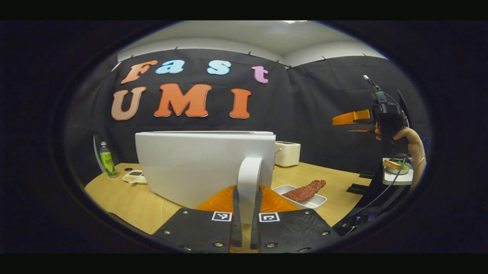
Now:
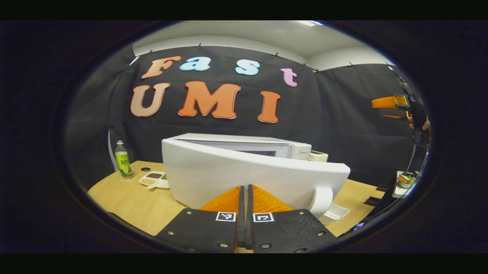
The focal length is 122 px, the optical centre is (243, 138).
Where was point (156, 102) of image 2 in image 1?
[134, 105]
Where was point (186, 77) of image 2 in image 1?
[161, 80]
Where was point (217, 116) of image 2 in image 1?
[190, 115]
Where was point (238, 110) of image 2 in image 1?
[210, 108]
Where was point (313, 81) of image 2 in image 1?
[285, 77]
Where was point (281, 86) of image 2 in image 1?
[252, 83]
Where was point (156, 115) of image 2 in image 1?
[134, 118]
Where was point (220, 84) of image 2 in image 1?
[192, 85]
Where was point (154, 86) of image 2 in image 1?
[132, 90]
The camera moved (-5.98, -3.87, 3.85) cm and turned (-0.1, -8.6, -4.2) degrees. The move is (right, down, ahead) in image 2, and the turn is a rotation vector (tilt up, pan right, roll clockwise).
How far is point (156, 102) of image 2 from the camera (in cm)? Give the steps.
Match in image 1: (134, 105)
Lens distortion: too large to triangulate
Depth by eye ≈ 63.7 cm
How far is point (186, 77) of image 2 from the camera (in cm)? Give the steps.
Match in image 1: (161, 80)
Lens distortion: too large to triangulate
Depth by eye ≈ 67.8 cm
